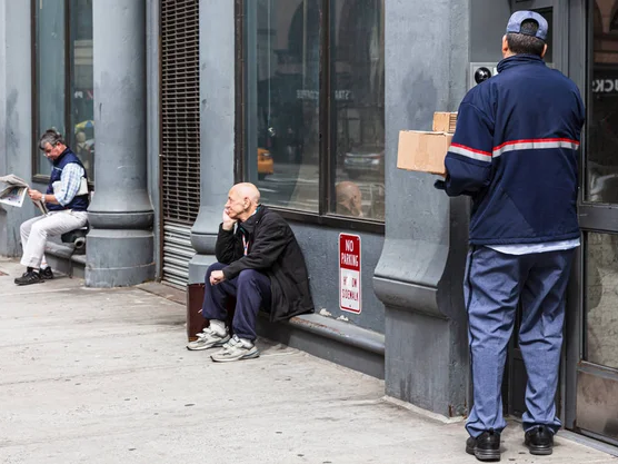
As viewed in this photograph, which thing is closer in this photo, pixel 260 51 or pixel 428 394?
pixel 428 394

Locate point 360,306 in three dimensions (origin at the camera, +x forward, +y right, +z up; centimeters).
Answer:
(1334, 32, -46)

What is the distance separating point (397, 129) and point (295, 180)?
3.48 metres

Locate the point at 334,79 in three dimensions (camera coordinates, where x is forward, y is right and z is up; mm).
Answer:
(13997, 161, 980)

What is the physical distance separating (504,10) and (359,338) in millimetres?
2764

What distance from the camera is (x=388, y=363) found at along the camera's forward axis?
38.9 feet

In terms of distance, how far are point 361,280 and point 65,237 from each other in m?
8.64

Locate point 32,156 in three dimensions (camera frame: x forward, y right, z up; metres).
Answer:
(25.55, -3.24, 0.89)

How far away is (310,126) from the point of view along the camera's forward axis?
14.6m

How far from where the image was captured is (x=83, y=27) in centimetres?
2318

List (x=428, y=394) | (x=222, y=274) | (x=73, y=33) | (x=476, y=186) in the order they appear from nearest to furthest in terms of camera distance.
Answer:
1. (x=476, y=186)
2. (x=428, y=394)
3. (x=222, y=274)
4. (x=73, y=33)

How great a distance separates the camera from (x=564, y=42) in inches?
405

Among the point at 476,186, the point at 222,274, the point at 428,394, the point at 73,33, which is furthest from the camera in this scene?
the point at 73,33

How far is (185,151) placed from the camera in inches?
768

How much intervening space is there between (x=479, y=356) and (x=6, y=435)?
2.60m

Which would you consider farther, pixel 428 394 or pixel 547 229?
pixel 428 394

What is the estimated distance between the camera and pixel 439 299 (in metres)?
10.9

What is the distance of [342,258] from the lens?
13629 millimetres

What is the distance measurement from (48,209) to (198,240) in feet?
16.3

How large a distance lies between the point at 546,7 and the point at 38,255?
1149cm

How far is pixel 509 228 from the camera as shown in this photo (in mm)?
9460

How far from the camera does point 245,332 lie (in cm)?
1396

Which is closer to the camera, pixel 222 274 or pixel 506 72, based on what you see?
pixel 506 72
